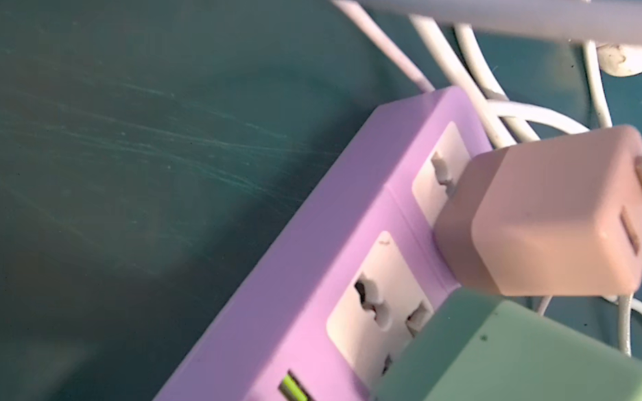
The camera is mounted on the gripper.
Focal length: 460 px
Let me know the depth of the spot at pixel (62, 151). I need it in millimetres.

98

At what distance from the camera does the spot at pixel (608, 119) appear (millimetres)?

337

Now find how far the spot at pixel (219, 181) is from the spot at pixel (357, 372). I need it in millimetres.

59

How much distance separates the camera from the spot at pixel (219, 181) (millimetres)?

126

